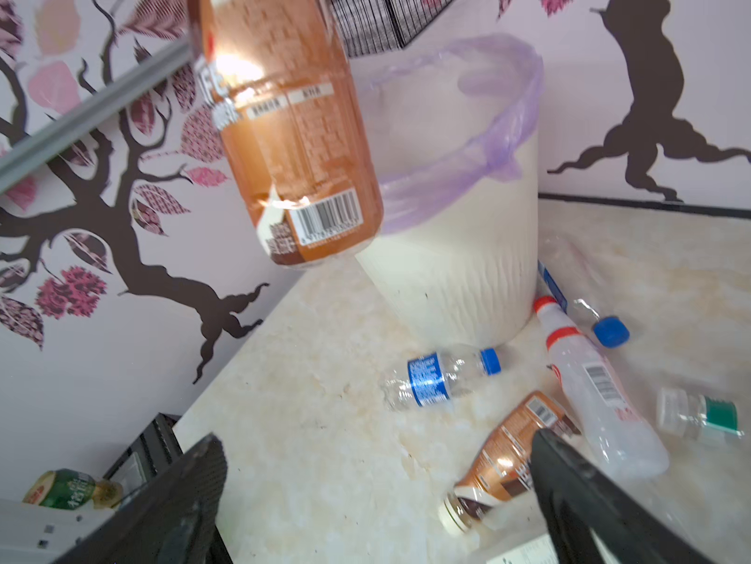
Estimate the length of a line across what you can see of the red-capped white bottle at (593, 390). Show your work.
Real size ≈ 5.3 cm
Opposite edges: (571, 403), (617, 376)
Apparent size = √((617 − 571)² + (403 − 376)²) = 53 px
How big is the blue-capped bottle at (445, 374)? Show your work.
Real size ≈ 15.2 cm
Opposite edges: (384, 393), (498, 358)
Apparent size = √((498 − 384)² + (393 − 358)²) = 119 px
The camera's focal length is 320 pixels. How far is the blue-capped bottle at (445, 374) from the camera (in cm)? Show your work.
Distance = focal length × real size / apparent size = 320 × 15.2 / 119 = 40.9 cm
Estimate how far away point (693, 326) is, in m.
0.363
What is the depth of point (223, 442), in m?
0.535
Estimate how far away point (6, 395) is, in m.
0.490
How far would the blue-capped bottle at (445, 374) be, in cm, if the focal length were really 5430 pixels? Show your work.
Distance = focal length × real size / apparent size = 5430 × 15.2 / 119 = 693.6 cm
